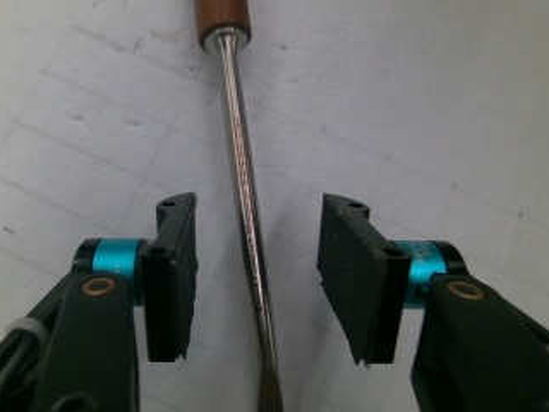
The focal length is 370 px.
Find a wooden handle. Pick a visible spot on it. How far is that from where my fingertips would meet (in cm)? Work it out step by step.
Where the fingertips would meet: at (254, 230), depth ≈ 11.4 cm
Wooden handle: at (213, 19), depth ≈ 11.3 cm
Ahead = object depth − fingertip depth = 11.3 − 11.4 = -0.1 cm
Right of the fingertips ≈ -1.2 cm
Down from the fingertips ≈ -6.4 cm
Distance = √(ahead² + right² + down²) = √((-0.1)² + (-1.2)² + (-6.4)²) = 6.5 cm
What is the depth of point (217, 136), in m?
0.126
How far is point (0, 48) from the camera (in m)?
0.129
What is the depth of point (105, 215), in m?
0.120
